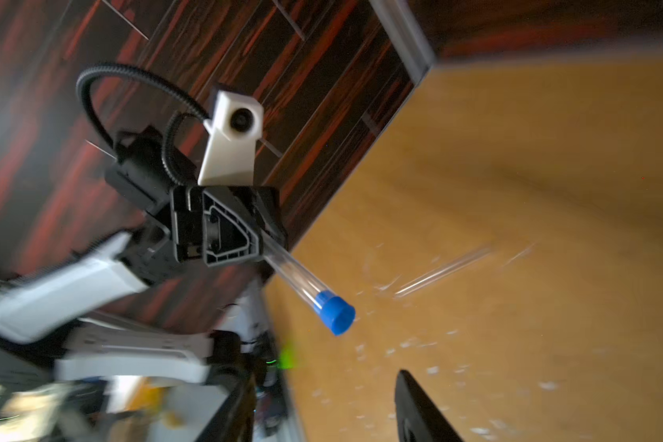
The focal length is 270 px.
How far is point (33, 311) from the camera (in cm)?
32.2
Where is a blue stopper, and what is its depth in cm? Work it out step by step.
Position in the image: (336, 313)
Edge pixels: (318, 294), (349, 326)
Size in the image = √((349 − 318)² + (326 − 294)²) = 45 px
Physical size ≈ 2.3 cm
Distance from the camera = focal length × physical size ÷ size in the image = 270 × 2.3 ÷ 45 = 13.8 cm
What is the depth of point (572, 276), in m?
0.29
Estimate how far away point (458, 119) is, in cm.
53.2
